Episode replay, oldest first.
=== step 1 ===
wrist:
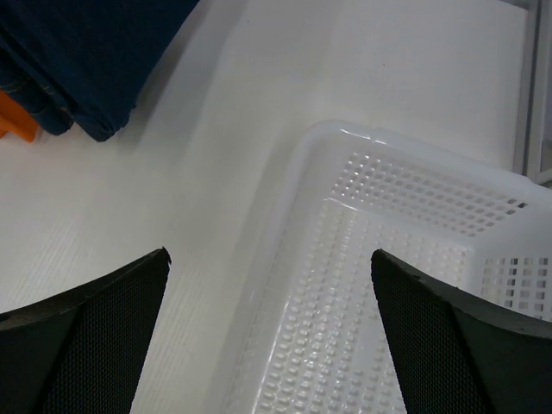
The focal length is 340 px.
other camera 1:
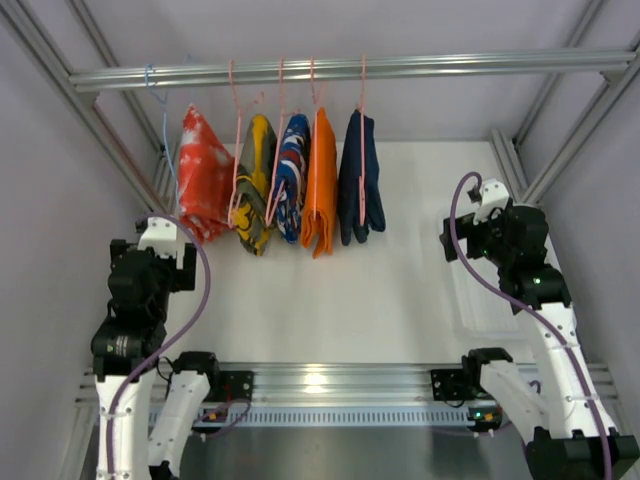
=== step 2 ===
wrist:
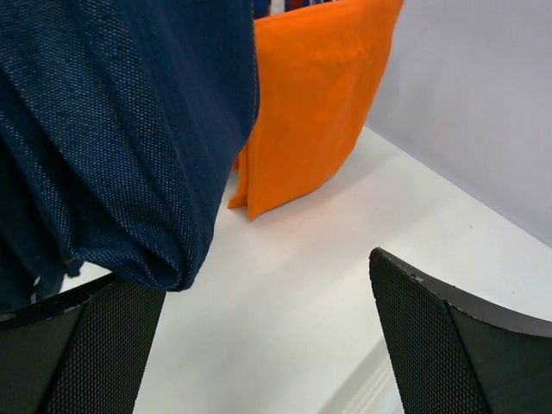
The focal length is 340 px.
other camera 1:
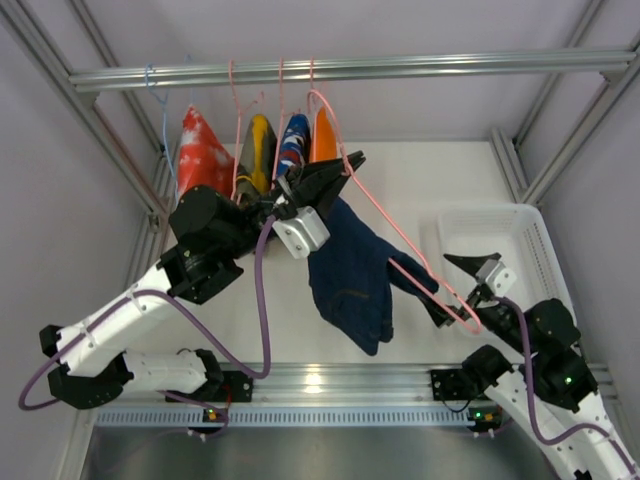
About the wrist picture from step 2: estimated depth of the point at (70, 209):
0.083 m
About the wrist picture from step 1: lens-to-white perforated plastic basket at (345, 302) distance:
0.353 m
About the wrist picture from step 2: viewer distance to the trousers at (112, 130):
0.076 m
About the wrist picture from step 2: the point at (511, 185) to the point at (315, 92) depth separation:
0.231 m
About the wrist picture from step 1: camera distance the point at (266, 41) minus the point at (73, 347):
0.345 m
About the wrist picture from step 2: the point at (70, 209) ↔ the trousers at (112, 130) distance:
0.024 m
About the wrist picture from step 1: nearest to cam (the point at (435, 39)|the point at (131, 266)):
the point at (131, 266)
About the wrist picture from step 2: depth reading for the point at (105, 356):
0.095 m
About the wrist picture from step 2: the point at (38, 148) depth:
0.076 m
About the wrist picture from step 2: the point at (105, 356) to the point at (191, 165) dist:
0.060 m
